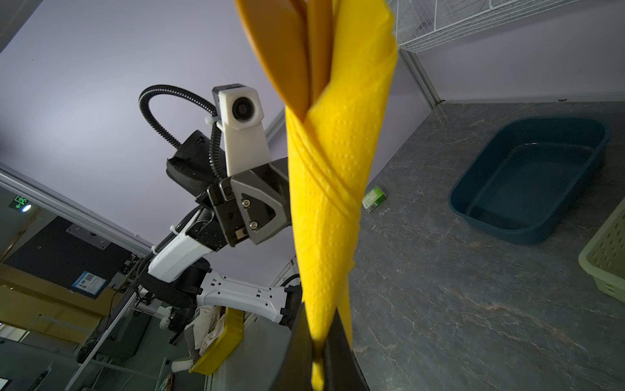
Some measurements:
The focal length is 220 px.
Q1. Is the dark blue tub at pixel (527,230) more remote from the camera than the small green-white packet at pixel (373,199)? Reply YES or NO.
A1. NO.

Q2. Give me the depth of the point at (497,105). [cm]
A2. Around 61 centimetres.

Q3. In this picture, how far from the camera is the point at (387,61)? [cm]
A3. 5 centimetres, roughly.

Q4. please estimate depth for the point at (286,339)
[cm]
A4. Maybe 66 centimetres.

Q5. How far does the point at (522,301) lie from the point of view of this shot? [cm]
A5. It's 35 centimetres away.

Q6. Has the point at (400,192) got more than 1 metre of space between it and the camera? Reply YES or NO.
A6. NO.

